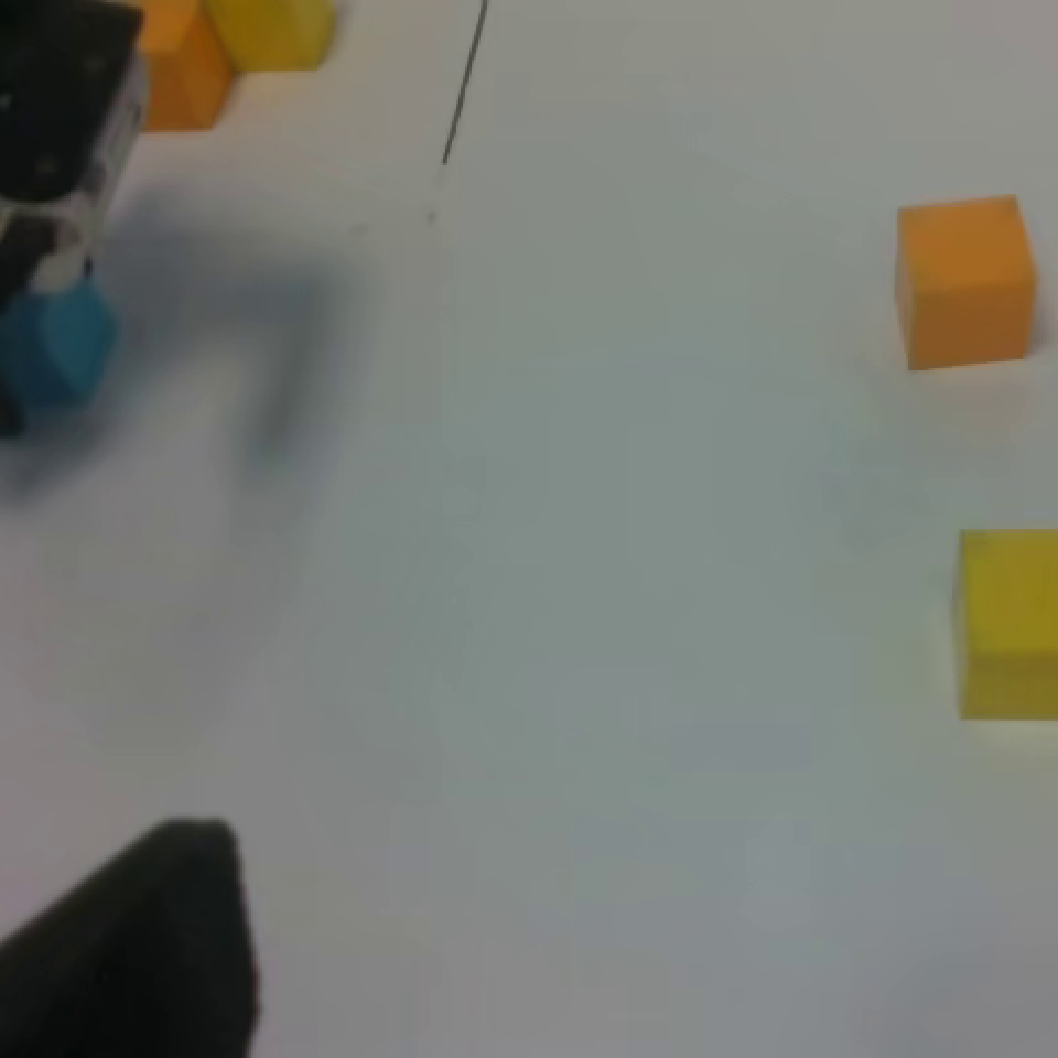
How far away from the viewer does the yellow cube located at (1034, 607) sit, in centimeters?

34.5 centimetres.

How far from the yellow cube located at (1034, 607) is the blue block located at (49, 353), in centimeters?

30.8 centimetres.

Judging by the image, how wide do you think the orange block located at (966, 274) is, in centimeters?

4.3 centimetres.

